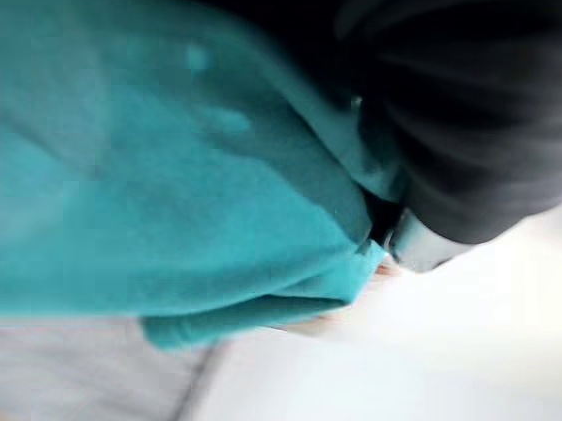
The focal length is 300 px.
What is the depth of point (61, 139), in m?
0.068
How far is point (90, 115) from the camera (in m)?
0.069
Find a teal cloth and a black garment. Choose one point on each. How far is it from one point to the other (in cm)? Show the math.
Teal cloth: at (182, 178), depth ≈ 7.7 cm
Black garment: at (495, 48), depth ≈ 5.3 cm
Difference across the image ≈ 7.0 cm
Depth difference = 7.7 − 5.3 = 2.4 cm
Straight-line distance = √(difference across the image² + depth difference²) = √(7.0² + 2.4²) = 7.4 cm
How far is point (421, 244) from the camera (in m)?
0.097
